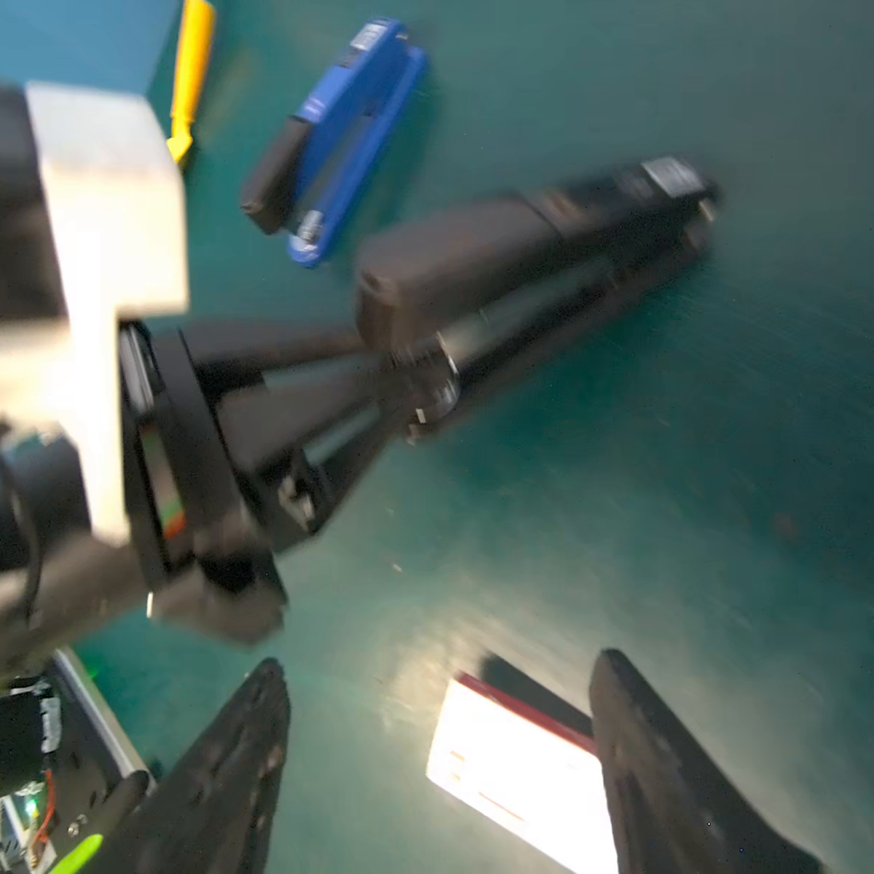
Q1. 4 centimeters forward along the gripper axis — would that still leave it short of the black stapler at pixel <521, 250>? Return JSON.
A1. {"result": true}

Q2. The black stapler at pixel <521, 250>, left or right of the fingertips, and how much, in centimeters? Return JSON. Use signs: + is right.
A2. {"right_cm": 3.0}

